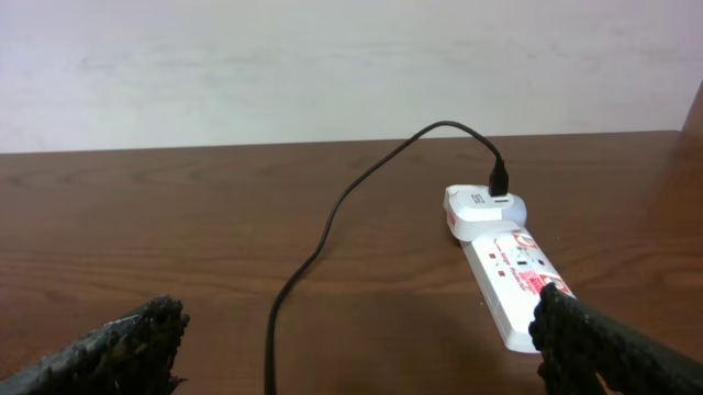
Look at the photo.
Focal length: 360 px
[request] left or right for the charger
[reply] left
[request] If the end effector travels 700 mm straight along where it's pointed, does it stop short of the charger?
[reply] no
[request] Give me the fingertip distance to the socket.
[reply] 250 mm
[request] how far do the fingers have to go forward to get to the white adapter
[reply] 224 mm
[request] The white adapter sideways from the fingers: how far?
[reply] 123 mm to the right
